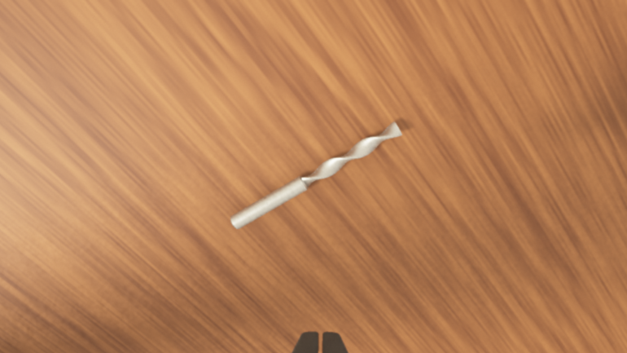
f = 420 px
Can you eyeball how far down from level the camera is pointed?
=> ~70°
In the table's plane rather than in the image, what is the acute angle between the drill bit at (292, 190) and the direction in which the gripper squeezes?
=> ~31°
